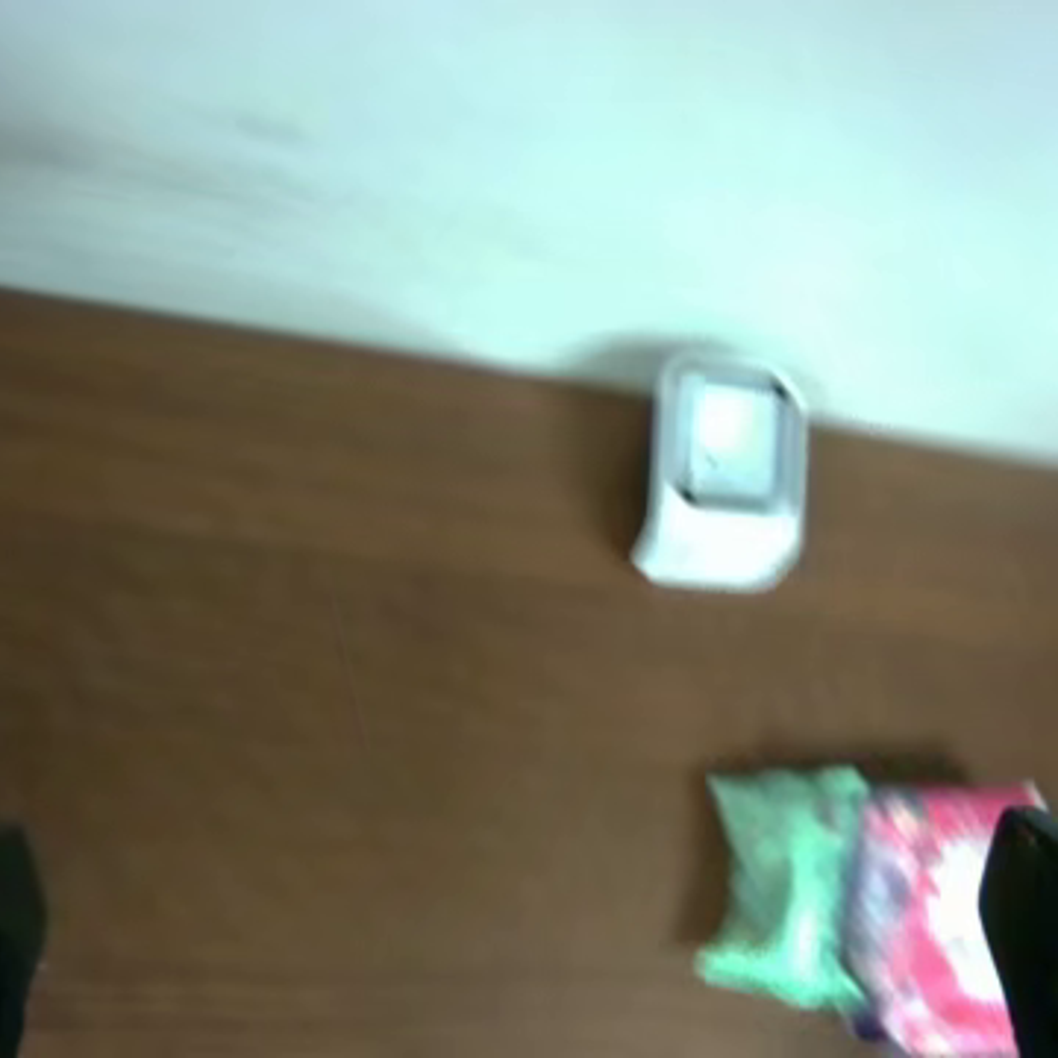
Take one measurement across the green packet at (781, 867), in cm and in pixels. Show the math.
Actual size ≈ 12.1 cm
Opposite edges: (780, 999), (783, 770)
Size in pixels = √((783 − 780)² + (999 − 770)²) = 229 px
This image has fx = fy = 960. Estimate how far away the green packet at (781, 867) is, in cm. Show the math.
Distance = focal length × actual size / size in pixels = 960 × 12.1 / 229 = 50.7 cm
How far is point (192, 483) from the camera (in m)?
0.59
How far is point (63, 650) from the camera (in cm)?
53.2
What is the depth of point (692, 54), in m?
0.44
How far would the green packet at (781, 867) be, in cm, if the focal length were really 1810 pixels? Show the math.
Distance = focal length × actual size / size in pixels = 1810 × 12.1 / 229 = 95.6 cm
